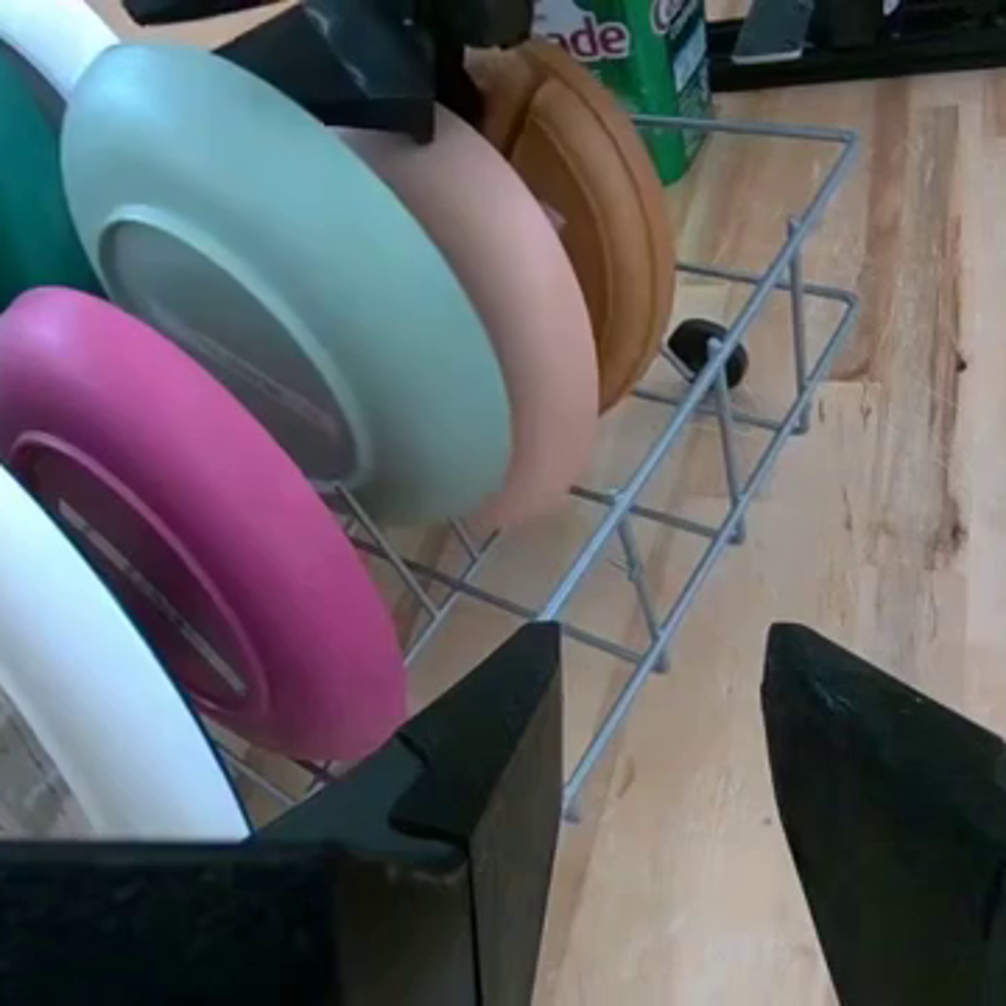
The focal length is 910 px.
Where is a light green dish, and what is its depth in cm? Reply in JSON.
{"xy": [264, 252], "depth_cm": 26.8}
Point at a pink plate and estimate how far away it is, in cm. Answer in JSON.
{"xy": [191, 512], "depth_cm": 24.5}
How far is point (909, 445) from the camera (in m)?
0.441
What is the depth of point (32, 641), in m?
0.199
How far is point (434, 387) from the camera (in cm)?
28.5
